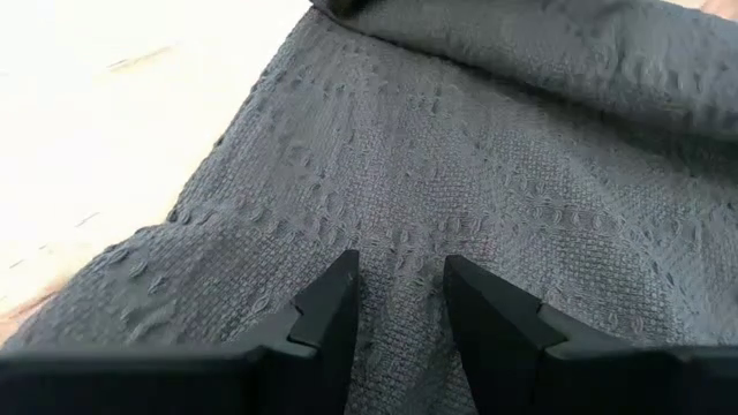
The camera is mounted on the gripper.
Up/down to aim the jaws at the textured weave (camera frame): Up
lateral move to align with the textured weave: 2.4 cm right
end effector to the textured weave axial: 5.1 cm
